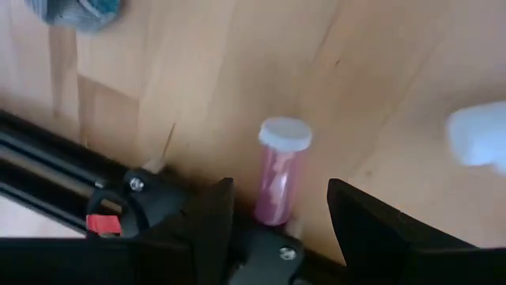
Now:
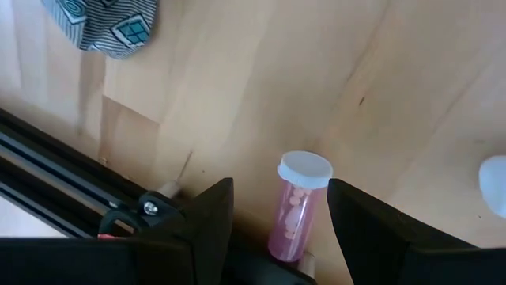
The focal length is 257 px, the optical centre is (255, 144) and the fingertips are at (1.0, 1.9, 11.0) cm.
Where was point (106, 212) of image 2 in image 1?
[92, 193]
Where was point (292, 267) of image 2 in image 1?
[279, 233]
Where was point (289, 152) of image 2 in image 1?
[268, 119]
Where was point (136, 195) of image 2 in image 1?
[120, 172]
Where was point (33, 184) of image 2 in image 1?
[13, 171]
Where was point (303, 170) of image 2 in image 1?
[284, 135]
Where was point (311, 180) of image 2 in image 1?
[292, 144]
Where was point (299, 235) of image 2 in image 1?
[284, 199]
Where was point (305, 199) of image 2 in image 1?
[288, 162]
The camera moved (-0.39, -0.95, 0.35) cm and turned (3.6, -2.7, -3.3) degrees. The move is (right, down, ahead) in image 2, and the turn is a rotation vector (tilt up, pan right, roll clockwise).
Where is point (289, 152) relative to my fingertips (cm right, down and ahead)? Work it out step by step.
Same point in image 1: (268, 119)
Lens distortion: small
Corrected for the turn = (268, 119) rotated by (-3.6, 2.7, 3.3) degrees = (281, 136)
Disparity in y = 136 - 152 = -16 px
Pixels from centre = 136 - 144 = -8 px
Depth = (focal length * move down - pixels from centre * move ahead) / disparity = (257 * (-0.95) - (-8) * 0.35) / (-16) = (-244.15 - (-2.8)) / (-16) = -241.35 / (-16) = 15.1 cm
Right of the camera = (x - centre x) * depth / focal length = (289 - 255) * 15.1 / 257 = 2.0 cm
Down from the camera = (y - centre y) * depth / focal length = (152 - 144) * 15.1 / 257 = 0.5 cm
Offset = (right, down, depth) - fingertips = (2.0, 0.5, 15.1) - (1.0, 1.9, 11.0) = (1.0, -1.4, 4.1) cm
Between the fingers? no
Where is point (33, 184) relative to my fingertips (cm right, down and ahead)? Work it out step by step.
Same point in image 1: (13, 171)
Lens distortion: small, but the point shifts too little to triangulate reliably
Estimated depth ≈ 21.1 cm
Right of the camera ≈ -18.5 cm
Down from the camera ≈ 3.4 cm
Offset = (right, down, depth) - fingertips = (-18.5, 3.4, 21.1) - (1.0, 1.9, 11.0) = (-19.5, 1.5, 10.1) cm
Between the fingers? no
